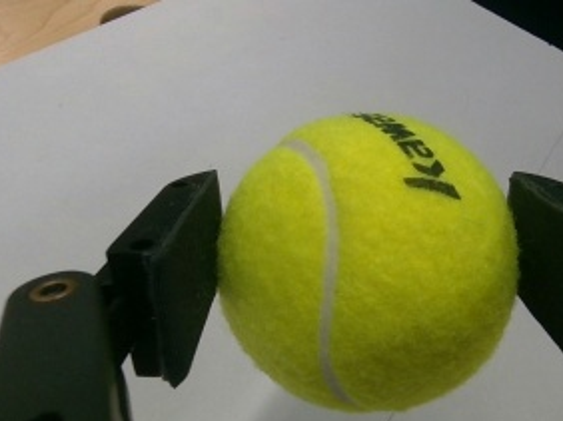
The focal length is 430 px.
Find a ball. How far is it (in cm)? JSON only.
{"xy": [366, 262], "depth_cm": 6.4}
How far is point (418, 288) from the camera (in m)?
0.07
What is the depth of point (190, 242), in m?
0.08
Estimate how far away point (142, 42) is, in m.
0.30
